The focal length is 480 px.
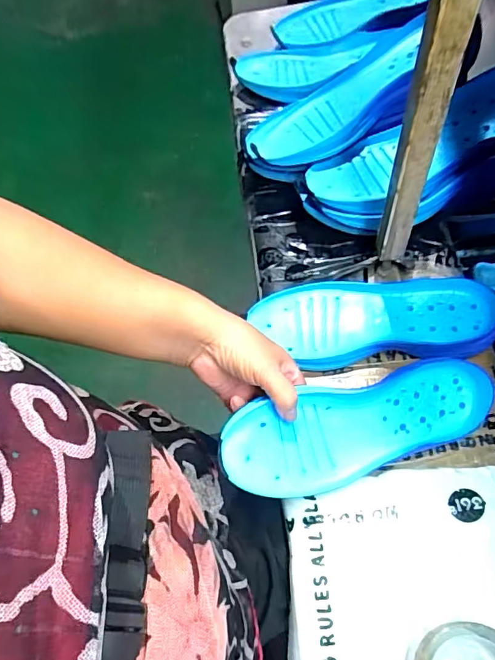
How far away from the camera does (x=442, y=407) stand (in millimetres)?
456

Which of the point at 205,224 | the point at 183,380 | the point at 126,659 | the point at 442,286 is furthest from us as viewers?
the point at 205,224

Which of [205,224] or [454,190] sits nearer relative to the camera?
[454,190]

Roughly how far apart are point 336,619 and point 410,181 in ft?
1.29

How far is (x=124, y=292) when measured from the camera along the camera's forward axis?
0.40m

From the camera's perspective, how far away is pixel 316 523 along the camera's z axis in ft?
1.42

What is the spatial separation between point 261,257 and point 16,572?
0.48 metres

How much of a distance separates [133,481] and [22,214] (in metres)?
0.23

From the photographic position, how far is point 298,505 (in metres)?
0.44

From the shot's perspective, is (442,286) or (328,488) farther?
(442,286)

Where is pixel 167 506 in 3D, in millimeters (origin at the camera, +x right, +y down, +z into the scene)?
(-54, 121, 310)

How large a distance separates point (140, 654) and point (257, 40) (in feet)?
2.83

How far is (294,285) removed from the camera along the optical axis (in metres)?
0.57

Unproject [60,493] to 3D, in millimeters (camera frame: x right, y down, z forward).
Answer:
(-84, 75, 209)

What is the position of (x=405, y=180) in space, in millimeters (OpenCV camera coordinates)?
(140, -124, 449)

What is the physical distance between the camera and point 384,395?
0.45 metres

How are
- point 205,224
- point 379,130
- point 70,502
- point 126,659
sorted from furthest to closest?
1. point 205,224
2. point 379,130
3. point 126,659
4. point 70,502

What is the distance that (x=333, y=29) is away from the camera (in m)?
0.83

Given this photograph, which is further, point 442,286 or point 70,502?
point 442,286

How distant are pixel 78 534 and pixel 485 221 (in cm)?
66.9

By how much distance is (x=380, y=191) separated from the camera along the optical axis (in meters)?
0.56

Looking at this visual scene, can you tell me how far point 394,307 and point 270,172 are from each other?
0.787 feet

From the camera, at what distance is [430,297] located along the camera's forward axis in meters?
0.53
